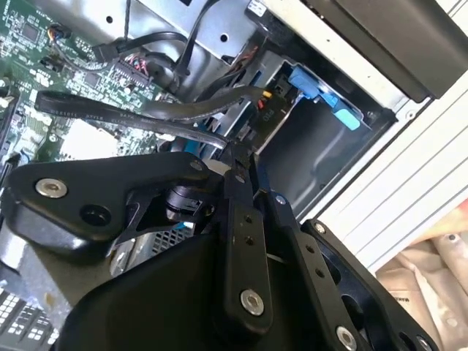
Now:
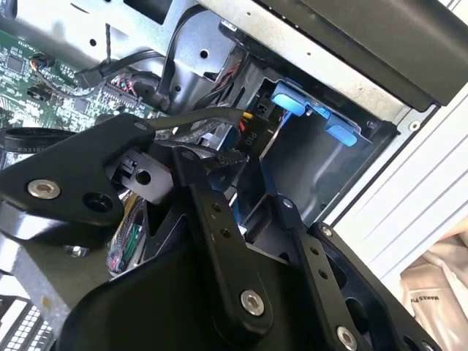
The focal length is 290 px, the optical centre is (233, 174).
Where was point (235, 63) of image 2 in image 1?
[251, 50]
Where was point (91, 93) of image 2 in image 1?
[103, 69]
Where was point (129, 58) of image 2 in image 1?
[144, 38]
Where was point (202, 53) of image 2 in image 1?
[222, 36]
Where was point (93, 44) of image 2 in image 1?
[110, 21]
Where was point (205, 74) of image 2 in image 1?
[223, 57]
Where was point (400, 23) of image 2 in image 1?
[408, 21]
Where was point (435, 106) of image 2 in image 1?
[429, 98]
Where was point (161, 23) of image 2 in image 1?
[187, 4]
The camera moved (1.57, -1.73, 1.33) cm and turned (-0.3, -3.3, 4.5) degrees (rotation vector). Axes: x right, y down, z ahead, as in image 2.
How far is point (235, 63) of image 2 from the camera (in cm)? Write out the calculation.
In image 1: (251, 50)
Lens distortion: small
Corrected for the turn = (251, 50) rotated by (0.3, 3.3, -4.5) degrees = (258, 46)
Disparity in x = 258 - 235 = 23 px
Pixels from centre = 258 - 233 = 25 px
Depth = (focal length × move right - pixels from centre × move ahead) / disparity = (290 × 1.57 - 25 × 1.33) / 23 = (455.3 - 33.25) / 23 = 422.05 / 23 = 18.4 cm
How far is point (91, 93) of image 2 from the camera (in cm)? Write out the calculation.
In image 1: (103, 69)
Lens distortion: small
Corrected for the turn = (103, 69) rotated by (0.3, 3.3, -4.5) degrees = (115, 80)
Disparity in x = 115 - 91 = 24 px
Pixels from centre = 115 - 233 = -118 px
Depth = (focal length × move right - pixels from centre × move ahead) / disparity = (290 × 1.57 - (-118) × 1.33) / 24 = (455.3 - (-156.94)) / 24 = 612.24 / 24 = 25.5 cm
